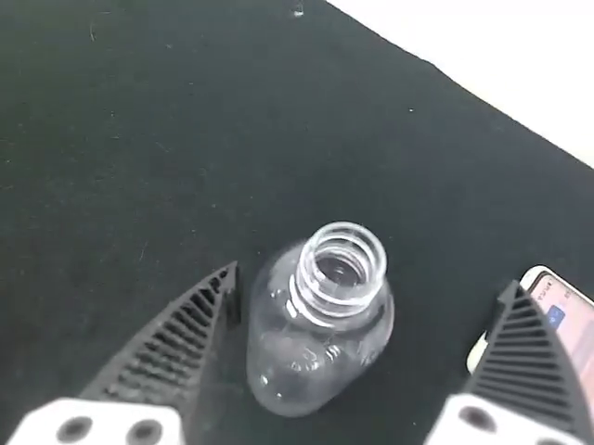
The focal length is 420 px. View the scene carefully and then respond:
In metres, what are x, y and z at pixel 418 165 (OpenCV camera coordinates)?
(0.072, -0.030, 0.242)

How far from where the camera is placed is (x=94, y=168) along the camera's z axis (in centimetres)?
22.9

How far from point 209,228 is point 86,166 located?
0.258ft

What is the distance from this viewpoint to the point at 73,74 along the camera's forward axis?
26.5cm

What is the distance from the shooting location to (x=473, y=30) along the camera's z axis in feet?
1.000

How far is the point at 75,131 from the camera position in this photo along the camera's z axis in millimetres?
242

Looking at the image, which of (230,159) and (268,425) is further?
(230,159)

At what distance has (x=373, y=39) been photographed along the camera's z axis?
297 mm

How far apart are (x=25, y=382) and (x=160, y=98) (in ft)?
0.546

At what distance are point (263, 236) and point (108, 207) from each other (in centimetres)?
8.1

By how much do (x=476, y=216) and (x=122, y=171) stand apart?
193 millimetres

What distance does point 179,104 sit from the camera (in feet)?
0.840

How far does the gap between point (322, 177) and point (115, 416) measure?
0.174 meters

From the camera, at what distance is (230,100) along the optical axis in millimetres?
260

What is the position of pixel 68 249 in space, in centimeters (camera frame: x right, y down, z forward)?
(-10.8, 1.6, 20.4)

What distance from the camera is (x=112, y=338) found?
18.3 centimetres

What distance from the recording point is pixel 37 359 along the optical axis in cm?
17.8

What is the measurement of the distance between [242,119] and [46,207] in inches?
4.55

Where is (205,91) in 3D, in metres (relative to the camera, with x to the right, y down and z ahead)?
(-0.054, -0.079, 0.263)

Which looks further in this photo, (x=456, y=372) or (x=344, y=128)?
(x=344, y=128)

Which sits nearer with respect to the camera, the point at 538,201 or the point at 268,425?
the point at 268,425
